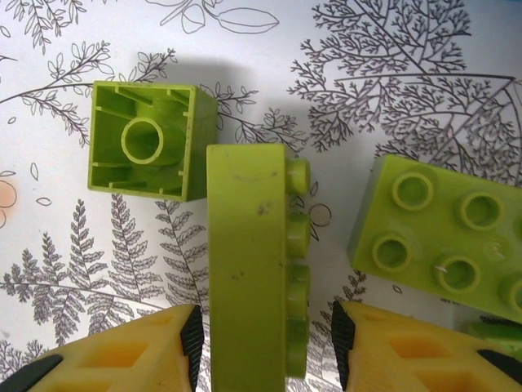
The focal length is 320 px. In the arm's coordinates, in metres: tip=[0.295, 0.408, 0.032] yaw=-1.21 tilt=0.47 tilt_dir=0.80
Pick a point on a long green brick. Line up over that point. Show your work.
Long green brick: pixel (249, 261)
Going straight down, the gripper lands at: (267, 317)
Error right in the image ~ -0.001 m
Error up in the image ~ 0.020 m
Image right, in the arm's axes = (cos(yaw), sin(yaw)) = (cos(-1.21), sin(-1.21)) = (0.353, -0.936)
Image up, in the arm's axes = (-sin(yaw), cos(yaw)) = (0.936, 0.353)
Move = error right * image right + error up * image up = -0.001 * (0.353, -0.936) + 0.020 * (0.936, 0.353) = (0.018, 0.008) m
New position = tip + move = (0.295, 0.408) + (0.018, 0.008) = (0.313, 0.416) m
Distance to move = sqrt(0.018**2 + 0.008**2) = 0.01970 m
Lined up before moving (within 0.02 m)? 0.01970 < 0.02, so yes
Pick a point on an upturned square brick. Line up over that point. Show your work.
Upturned square brick: pixel (147, 143)
Going straight down, the gripper lands at: (267, 317)
Error right in the image ~ -0.037 m
Error up in the image ~ 0.052 m
Image right, in the arm's axes = (cos(yaw), sin(yaw)) = (cos(-1.21), sin(-1.21)) = (0.353, -0.936)
Image up, in the arm's axes = (-sin(yaw), cos(yaw)) = (0.936, 0.353)
Move = error right * image right + error up * image up = -0.037 * (0.353, -0.936) + 0.052 * (0.936, 0.353) = (0.036, 0.053) m
New position = tip + move = (0.295, 0.408) + (0.036, 0.053) = (0.331, 0.461) m
Distance to move = sqrt(0.036**2 + 0.053**2) = 0.064 m
Lined up before moving (within 0.02 m)? 0.064 >= 0.02, so no
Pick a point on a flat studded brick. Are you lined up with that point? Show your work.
Flat studded brick: pixel (436, 241)
Going straight down, the gripper lands at: (267, 317)
Error right in the image ~ 0.044 m
Error up in the image ~ 0.024 m
Image right, in the arm's axes = (cos(yaw), sin(yaw)) = (cos(-1.21), sin(-1.21)) = (0.353, -0.936)
Image up, in the arm's axes = (-sin(yaw), cos(yaw)) = (0.936, 0.353)
Move = error right * image right + error up * image up = 0.044 * (0.353, -0.936) + 0.024 * (0.936, 0.353) = (0.038, -0.033) m
New position = tip + move = (0.295, 0.408) + (0.038, -0.033) = (0.333, 0.375) m
Distance to move = sqrt(0.038**2 + (-0.033)**2) = 0.050 m
Lined up (within 0.02 m)? 0.050 >= 0.02, so no
